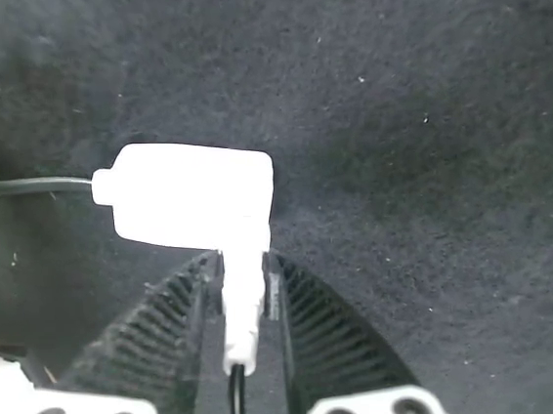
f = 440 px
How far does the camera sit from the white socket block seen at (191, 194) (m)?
0.137 m

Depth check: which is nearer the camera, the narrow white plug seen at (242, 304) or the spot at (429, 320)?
The narrow white plug seen at (242, 304)

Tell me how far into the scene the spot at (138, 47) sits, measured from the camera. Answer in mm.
126 mm

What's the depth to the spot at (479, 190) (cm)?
15.4 cm

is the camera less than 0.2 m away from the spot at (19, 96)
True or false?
True

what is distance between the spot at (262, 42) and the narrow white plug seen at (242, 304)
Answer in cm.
7.3 cm

